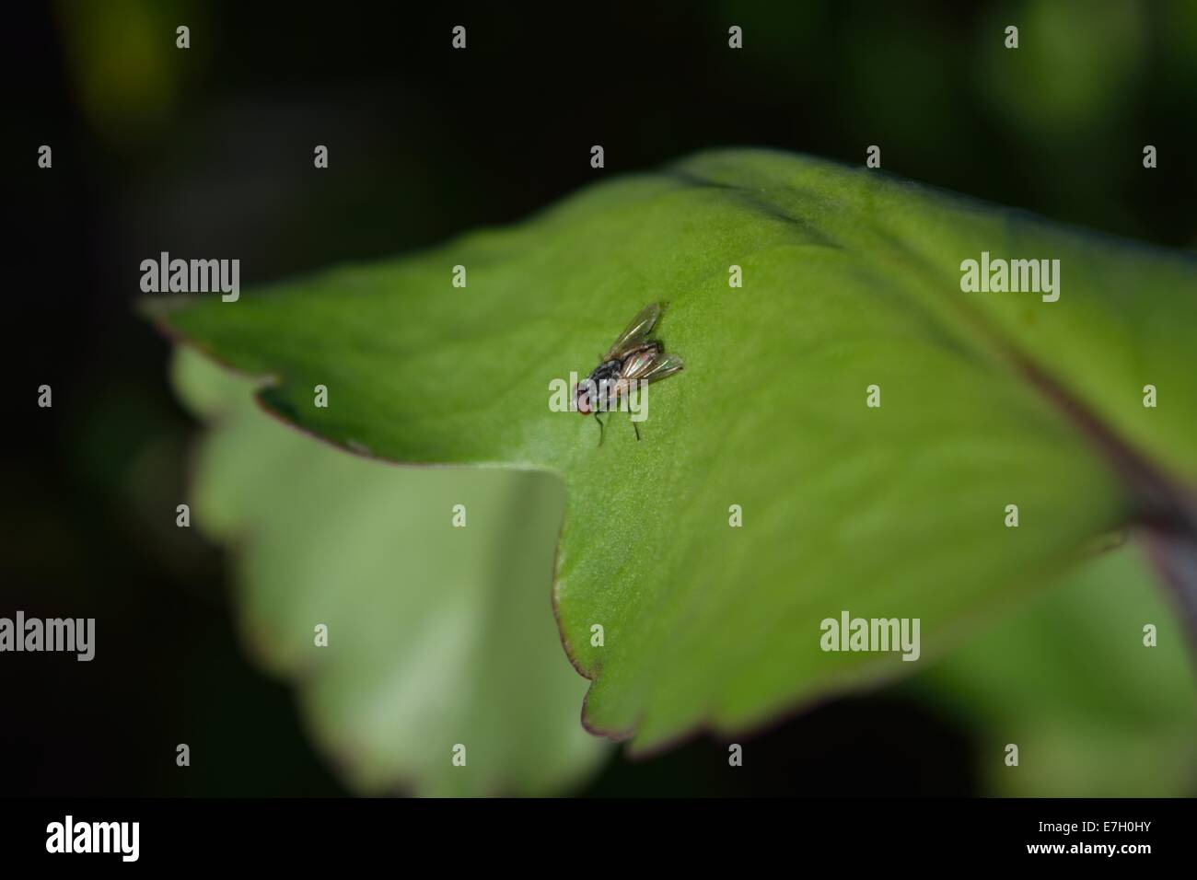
Between the green leaf at (394,604) and the fly, which is at greater depth?
1) the fly 2) the green leaf
2)
